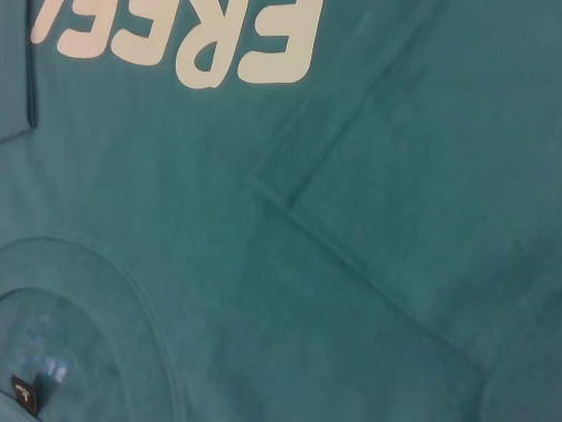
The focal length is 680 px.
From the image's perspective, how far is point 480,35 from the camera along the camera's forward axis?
0.724ft

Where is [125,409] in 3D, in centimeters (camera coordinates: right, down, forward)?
(-6.2, 7.9, 27.7)

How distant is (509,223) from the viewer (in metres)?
0.20

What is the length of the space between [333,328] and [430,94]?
0.09 m

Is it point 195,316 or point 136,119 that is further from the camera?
point 136,119

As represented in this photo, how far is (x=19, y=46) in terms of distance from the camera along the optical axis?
35.8 cm

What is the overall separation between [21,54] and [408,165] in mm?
229

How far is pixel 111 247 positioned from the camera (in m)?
0.30

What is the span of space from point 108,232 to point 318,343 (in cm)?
11.7

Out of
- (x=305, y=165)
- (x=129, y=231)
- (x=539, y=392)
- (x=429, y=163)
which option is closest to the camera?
(x=539, y=392)

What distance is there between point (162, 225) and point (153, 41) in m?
0.09

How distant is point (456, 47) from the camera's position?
225 mm

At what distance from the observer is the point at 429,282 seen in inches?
8.46

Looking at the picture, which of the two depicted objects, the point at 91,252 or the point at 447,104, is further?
the point at 91,252

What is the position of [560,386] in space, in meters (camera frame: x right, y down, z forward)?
(0.077, 0.048, 0.187)

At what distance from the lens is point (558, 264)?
192 millimetres

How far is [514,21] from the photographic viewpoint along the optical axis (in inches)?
8.46

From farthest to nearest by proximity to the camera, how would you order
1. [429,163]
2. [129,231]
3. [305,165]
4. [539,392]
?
[129,231], [305,165], [429,163], [539,392]

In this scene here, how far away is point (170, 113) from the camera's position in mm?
294

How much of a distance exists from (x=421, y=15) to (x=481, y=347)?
0.375 ft

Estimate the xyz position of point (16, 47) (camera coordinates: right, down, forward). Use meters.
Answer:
(-0.138, -0.086, 0.360)

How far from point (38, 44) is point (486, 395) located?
27.7 cm

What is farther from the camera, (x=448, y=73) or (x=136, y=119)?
(x=136, y=119)
